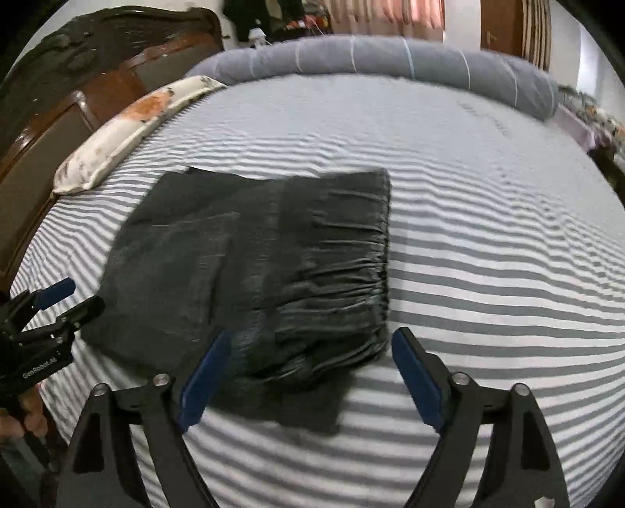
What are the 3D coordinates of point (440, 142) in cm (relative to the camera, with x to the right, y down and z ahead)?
(20.4, -19.5, 30.1)

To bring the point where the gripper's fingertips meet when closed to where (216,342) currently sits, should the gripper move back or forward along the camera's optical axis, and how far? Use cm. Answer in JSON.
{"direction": "back", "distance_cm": 3.9}

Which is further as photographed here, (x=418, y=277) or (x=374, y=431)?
(x=418, y=277)

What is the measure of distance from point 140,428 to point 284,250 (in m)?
0.200

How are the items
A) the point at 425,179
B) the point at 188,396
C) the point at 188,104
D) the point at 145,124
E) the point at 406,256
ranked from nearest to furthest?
the point at 188,396 < the point at 406,256 < the point at 425,179 < the point at 145,124 < the point at 188,104

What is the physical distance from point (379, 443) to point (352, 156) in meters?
0.308

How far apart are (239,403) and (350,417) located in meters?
0.075

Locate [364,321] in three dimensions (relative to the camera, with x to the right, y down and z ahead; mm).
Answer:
(30, 31, 129)

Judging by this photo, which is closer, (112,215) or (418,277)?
(418,277)

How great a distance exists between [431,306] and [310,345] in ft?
0.324

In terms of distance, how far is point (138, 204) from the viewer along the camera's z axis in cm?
24.8

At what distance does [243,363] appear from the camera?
5.32 inches

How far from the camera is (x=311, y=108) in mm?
407

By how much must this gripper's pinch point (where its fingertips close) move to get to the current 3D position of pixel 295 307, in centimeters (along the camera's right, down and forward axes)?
(-1.0, -1.1, 1.4)

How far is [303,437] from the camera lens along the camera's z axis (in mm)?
126

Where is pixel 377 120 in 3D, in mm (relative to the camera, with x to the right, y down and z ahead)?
(117, -251, 349)

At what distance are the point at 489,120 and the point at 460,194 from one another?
383mm

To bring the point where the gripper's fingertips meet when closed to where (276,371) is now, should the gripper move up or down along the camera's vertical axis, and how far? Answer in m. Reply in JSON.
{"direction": "down", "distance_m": 0.027}

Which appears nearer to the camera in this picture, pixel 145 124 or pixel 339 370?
pixel 339 370

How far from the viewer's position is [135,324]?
164mm

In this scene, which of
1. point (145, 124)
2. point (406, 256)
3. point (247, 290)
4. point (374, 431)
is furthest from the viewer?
point (145, 124)

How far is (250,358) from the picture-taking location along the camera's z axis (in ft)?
0.446

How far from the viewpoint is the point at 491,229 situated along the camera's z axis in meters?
0.198

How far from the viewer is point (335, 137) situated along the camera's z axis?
32.3cm

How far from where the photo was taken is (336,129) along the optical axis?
339mm

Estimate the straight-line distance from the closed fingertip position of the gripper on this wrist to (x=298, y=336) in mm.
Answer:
10

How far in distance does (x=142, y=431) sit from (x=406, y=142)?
0.461 m
